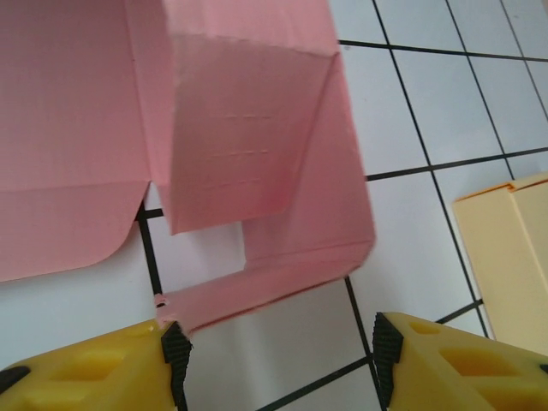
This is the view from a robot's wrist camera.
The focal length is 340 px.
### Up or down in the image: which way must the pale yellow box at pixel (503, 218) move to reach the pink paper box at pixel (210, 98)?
up

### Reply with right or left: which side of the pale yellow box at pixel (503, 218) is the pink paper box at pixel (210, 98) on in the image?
left

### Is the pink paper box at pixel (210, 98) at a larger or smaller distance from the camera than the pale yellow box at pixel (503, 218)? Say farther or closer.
closer

